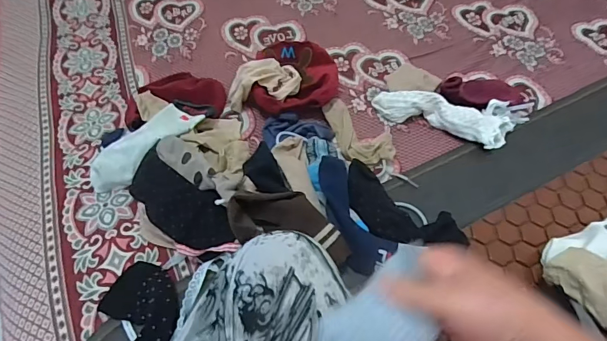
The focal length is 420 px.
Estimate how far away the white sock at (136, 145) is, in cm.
64.2
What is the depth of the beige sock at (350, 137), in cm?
68.6
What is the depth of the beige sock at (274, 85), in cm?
71.3
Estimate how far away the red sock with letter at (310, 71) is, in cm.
71.7
